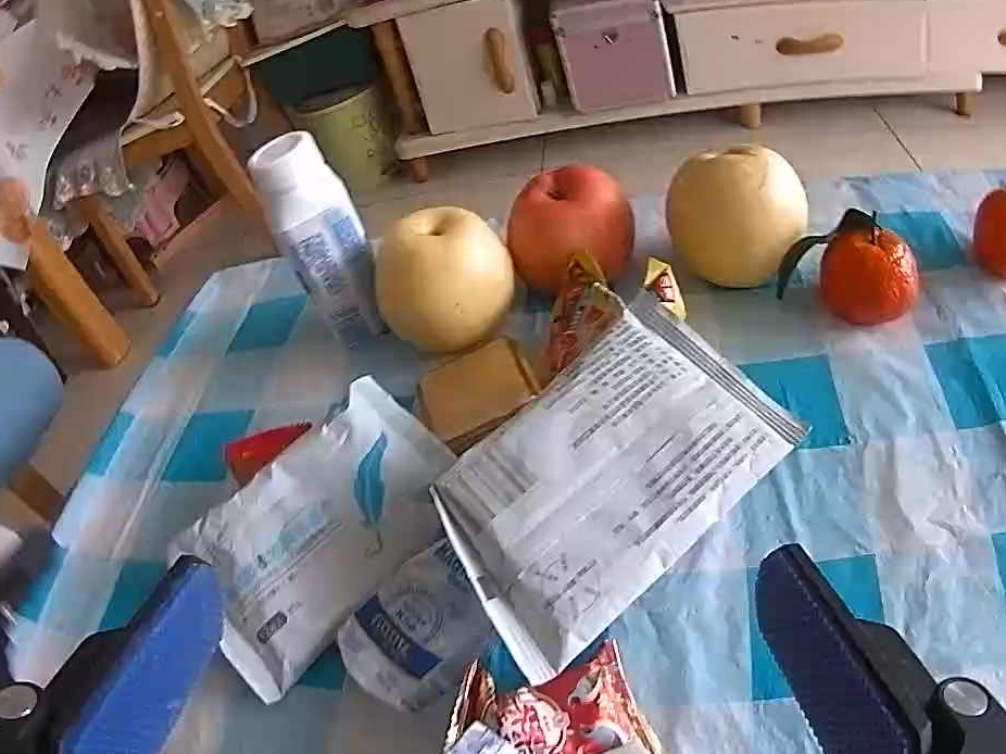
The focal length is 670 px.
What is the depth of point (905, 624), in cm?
20.6
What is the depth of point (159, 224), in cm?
167.7
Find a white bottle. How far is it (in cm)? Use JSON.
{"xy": [307, 203], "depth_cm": 34.8}
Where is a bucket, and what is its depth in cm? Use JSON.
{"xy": [349, 121], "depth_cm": 144.4}
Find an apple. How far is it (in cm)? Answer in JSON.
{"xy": [736, 209], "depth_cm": 31.6}
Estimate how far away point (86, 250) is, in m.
1.483
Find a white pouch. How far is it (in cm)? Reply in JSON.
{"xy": [337, 513], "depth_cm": 29.0}
